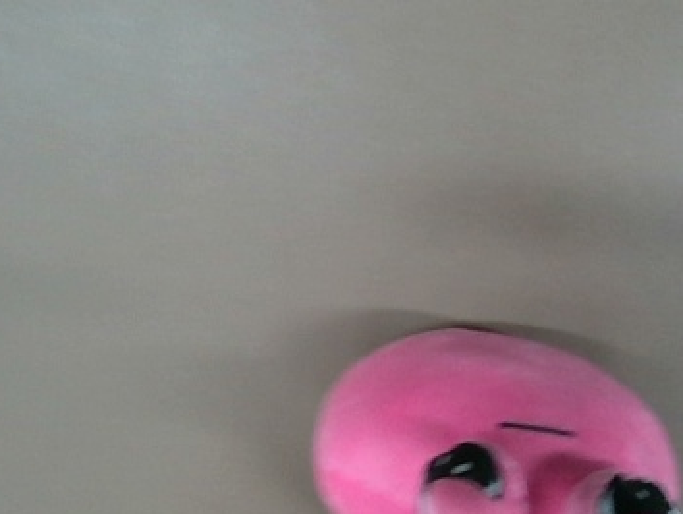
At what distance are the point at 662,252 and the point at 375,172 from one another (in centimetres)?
17.5

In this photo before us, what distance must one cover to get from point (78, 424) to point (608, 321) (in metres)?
0.323

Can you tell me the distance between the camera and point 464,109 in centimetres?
41.6

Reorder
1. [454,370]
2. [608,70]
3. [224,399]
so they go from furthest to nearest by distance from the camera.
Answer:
[224,399] → [608,70] → [454,370]

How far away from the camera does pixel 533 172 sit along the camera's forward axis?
42.0 cm

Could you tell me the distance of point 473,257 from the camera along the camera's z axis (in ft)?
1.412

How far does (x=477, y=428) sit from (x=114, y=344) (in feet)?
0.760

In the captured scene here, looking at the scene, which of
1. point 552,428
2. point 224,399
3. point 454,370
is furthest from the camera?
point 224,399

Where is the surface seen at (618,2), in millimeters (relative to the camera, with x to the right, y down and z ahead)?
(151, -138, 401)

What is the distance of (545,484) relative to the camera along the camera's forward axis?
0.301 m

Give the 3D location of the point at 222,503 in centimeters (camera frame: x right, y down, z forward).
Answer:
(-7.3, 15.3, 46.6)

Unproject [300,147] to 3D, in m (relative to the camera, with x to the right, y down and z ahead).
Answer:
(-0.022, -0.060, 0.426)

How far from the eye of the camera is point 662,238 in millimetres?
421

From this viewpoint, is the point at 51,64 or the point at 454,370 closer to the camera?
the point at 454,370

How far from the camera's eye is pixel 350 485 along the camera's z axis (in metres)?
0.352

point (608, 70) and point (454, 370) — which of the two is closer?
point (454, 370)

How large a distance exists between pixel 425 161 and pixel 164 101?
0.473 feet

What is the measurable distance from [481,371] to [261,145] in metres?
0.178

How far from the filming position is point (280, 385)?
451 mm

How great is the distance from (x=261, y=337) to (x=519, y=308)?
0.502ft

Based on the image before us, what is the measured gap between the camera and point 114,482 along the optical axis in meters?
0.467

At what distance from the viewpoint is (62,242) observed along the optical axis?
44.3cm
